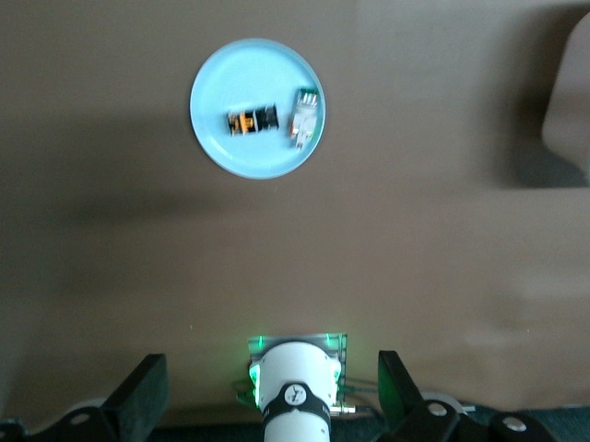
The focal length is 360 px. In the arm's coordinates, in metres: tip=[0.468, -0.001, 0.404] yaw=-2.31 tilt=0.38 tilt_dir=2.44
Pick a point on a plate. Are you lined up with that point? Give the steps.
Plate: at (254, 73)
Spot straight below the gripper: (285, 143)
Offset right in the image ≈ -0.038 m
Offset up in the image ≈ 0.097 m
Image right, in the arm's axes = (cos(yaw), sin(yaw)) = (cos(-2.31), sin(-2.31)) = (-0.674, -0.739)
Image up, in the arm's axes = (-sin(yaw), cos(yaw)) = (0.739, -0.674)
Move = offset right × image right + offset up × image up = -0.038 × (-0.674, -0.739) + 0.097 × (0.739, -0.674) = (0.097, -0.037) m
Goal = tip + move = (0.468, -0.001) + (0.097, -0.037) = (0.565, -0.038) m
Distance to move = √(0.097² + (-0.037)²) = 0.104 m
Lined up (within 0.02 m)? 0.104 ≥ 0.02, so no
